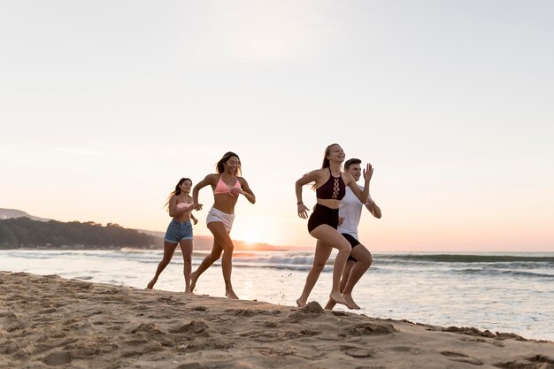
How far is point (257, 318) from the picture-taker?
508 cm

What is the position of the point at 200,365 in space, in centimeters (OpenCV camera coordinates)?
(-51, 120, 355)

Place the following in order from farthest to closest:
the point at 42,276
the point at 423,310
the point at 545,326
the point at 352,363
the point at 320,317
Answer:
the point at 42,276 > the point at 423,310 > the point at 545,326 > the point at 320,317 > the point at 352,363

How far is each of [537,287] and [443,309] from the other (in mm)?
5776

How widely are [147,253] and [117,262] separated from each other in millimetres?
24046

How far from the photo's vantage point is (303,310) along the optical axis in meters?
5.01

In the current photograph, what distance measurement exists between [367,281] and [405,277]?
264 cm

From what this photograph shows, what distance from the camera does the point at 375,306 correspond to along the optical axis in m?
9.09

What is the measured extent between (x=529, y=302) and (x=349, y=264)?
493 cm

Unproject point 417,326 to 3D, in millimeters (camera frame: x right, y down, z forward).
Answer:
(1264, 1284, 4801)

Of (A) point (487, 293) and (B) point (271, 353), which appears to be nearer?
(B) point (271, 353)

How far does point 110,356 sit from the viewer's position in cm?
402

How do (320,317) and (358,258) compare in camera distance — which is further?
(358,258)

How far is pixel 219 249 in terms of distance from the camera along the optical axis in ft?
27.1

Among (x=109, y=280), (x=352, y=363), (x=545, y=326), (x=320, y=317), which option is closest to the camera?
(x=352, y=363)

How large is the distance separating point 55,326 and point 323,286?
871 cm

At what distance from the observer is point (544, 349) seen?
3697 mm

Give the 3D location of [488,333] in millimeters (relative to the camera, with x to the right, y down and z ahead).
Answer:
(1802, 1270, 4551)

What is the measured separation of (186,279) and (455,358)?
20.8 feet

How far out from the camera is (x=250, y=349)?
3914 millimetres

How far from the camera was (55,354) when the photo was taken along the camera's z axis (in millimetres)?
4125

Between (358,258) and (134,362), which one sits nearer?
(134,362)

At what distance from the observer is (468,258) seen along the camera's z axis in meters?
27.0
